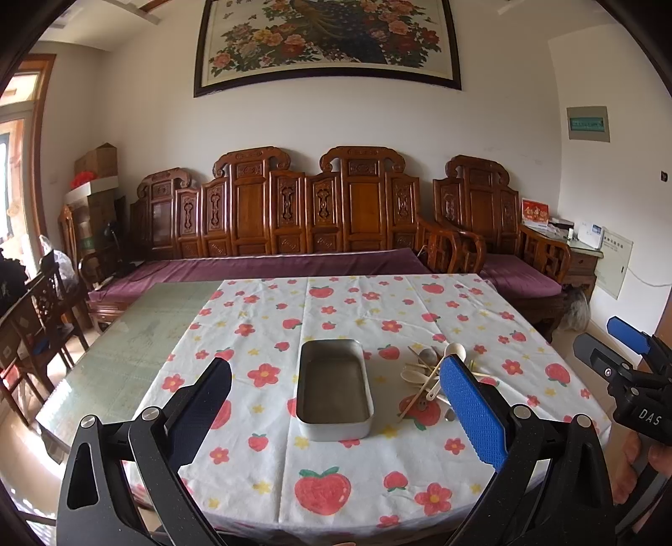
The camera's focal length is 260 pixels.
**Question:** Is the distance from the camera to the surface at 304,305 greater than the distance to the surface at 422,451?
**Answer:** yes

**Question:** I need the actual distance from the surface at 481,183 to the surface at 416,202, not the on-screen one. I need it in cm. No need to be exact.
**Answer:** 51

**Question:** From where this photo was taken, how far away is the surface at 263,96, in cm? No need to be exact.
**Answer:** 128

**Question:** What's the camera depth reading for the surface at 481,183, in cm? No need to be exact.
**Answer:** 144

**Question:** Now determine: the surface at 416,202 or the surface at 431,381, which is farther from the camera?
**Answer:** surface at 416,202

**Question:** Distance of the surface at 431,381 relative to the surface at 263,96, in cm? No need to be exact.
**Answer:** 175

